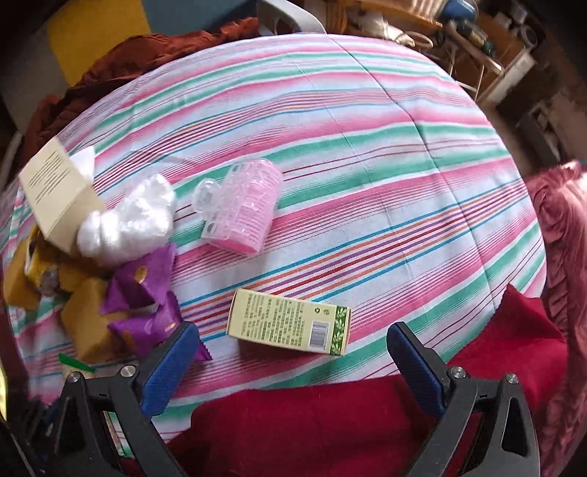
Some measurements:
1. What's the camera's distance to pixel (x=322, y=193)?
0.183 m.
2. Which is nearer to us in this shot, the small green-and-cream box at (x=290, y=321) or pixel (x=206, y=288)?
The small green-and-cream box at (x=290, y=321).
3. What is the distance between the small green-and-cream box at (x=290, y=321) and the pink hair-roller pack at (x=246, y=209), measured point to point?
0.076 m.
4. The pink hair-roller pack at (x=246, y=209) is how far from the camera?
0.143 m.
